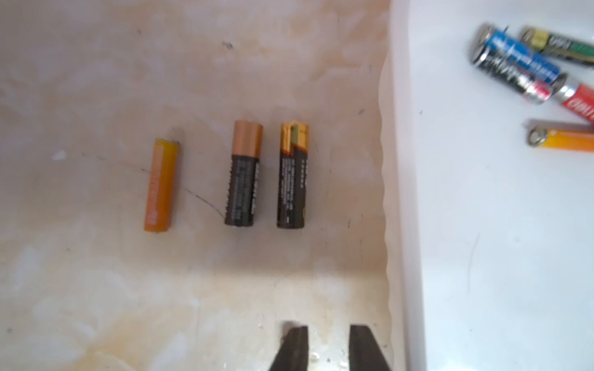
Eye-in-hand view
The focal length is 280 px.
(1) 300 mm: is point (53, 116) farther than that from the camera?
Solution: Nope
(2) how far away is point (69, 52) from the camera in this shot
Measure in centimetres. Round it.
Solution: 16 cm
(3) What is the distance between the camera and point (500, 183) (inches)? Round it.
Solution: 6 in
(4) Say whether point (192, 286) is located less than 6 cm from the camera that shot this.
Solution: Nope
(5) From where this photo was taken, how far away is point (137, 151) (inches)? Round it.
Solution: 6 in
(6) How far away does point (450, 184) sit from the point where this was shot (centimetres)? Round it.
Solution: 14 cm
